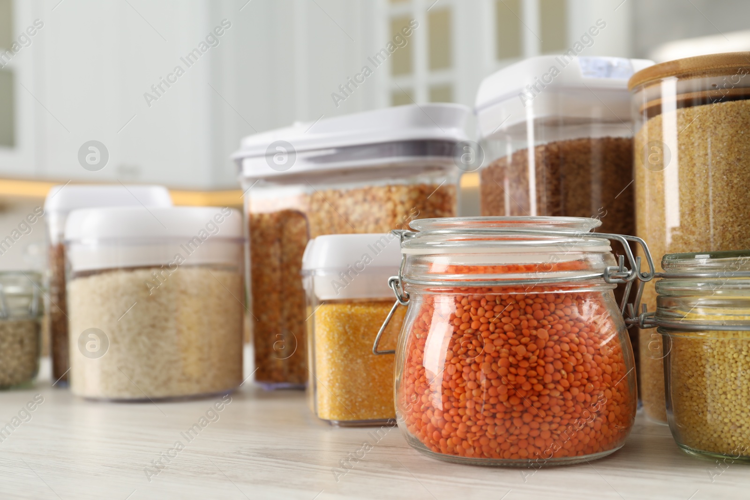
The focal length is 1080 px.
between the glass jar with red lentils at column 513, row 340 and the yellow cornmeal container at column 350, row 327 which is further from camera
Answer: the yellow cornmeal container
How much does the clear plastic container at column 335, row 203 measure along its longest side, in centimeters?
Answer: 20.1 centimeters
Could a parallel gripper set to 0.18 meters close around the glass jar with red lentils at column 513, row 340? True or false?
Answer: true
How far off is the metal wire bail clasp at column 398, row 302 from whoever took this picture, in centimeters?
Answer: 52.7 centimeters
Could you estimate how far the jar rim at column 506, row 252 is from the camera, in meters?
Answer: 0.475 meters
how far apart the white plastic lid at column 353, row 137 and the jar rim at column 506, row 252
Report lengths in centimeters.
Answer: 20.2 centimeters
